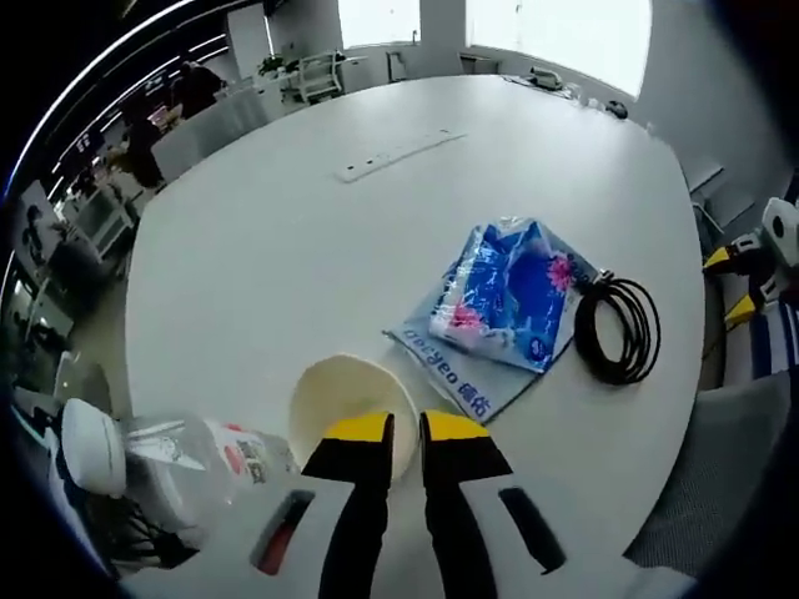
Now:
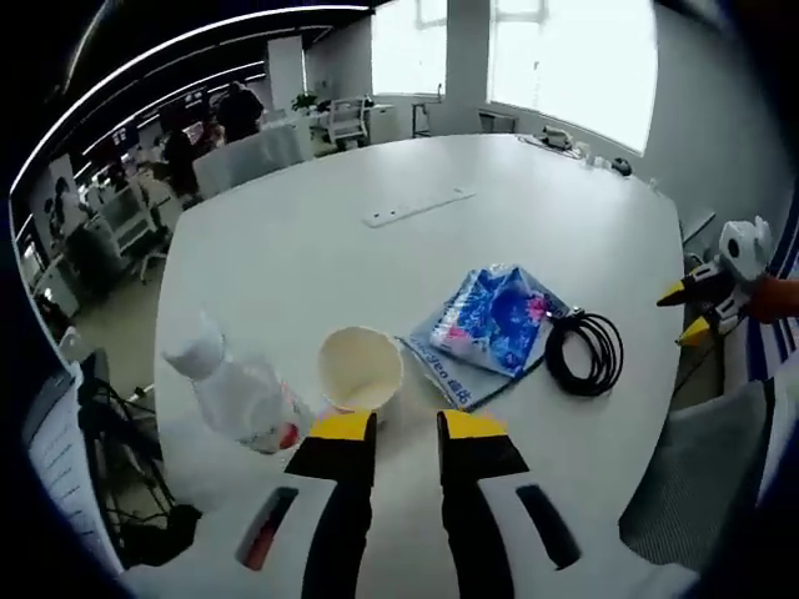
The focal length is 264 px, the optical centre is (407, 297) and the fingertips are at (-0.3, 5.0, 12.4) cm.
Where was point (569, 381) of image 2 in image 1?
[603, 367]
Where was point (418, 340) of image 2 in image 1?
[415, 329]
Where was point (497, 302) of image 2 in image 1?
[514, 270]
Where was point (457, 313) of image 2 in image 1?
[462, 287]
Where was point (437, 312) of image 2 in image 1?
[436, 288]
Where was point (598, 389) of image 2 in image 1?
[632, 374]
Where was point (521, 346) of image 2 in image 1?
[546, 327]
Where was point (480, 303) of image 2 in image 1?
[492, 273]
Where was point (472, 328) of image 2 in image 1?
[485, 311]
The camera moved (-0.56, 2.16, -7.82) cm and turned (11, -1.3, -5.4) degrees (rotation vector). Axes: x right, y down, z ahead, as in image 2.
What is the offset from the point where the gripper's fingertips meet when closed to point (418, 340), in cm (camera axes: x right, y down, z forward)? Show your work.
Match in image 1: (415, 329)
Lens distortion: small
Without the rotation = (415, 329) rotated by (-11, 1.3, 5.4) degrees = (416, 383)
Parallax in y = 383 - 340 = 43 px
Pixels from centre = 383 - 297 = 86 px
Depth = (focal length * move down - pixels from centre * move ahead) / parallax = (264 * 2.16 - 86 * (-7.82)) / 43 = (570.24 - (-672.52)) / 43 = 1242.76 / 43 = 28.9 cm
Right of the camera = (x - centre x) * depth / focal length = (418 - 407) * 28.9 / 264 = 1.2 cm
Down from the camera = (y - centre y) * depth / focal length = (340 - 297) * 28.9 / 264 = 4.7 cm
Offset = (right, down, depth) - fingertips = (1.2, 4.7, 28.9) - (-0.3, 5.0, 12.4) = (1.5, -0.3, 16.5) cm
Between the fingers? no
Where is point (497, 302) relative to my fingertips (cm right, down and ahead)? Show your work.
Match in image 1: (514, 270)
Lens distortion: small
Without the rotation = (514, 270) rotated by (-11, 1.3, 5.4) degrees = (521, 331)
Parallax in y = 331 - 302 = 29 px
Pixels from centre = 331 - 297 = 34 px
Depth = (focal length * move down - pixels from centre * move ahead) / parallax = (264 * 2.16 - 34 * (-7.82)) / 29 = (570.24 - (-265.88)) / 29 = 836.12 / 29 = 28.8 cm
Right of the camera ~ 10.2 cm
Down from the camera ~ 0.6 cm
Offset = (right, down, depth) - fingertips = (10.2, 0.6, 28.8) - (-0.3, 5.0, 12.4) = (10.5, -4.4, 16.4) cm
Between the fingers? no
